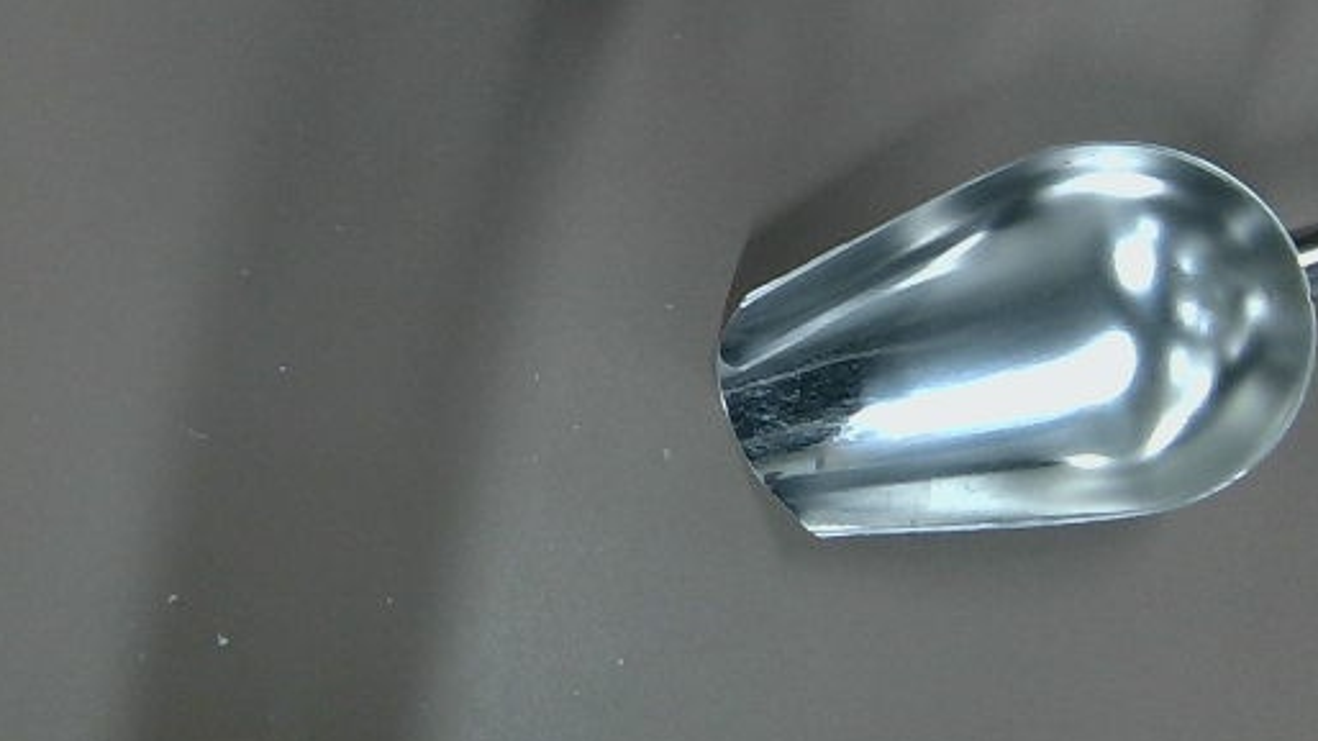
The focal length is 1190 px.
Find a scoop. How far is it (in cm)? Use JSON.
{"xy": [1070, 339], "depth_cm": 32.1}
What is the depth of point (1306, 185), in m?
0.337
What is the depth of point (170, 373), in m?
0.350
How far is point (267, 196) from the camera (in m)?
0.347
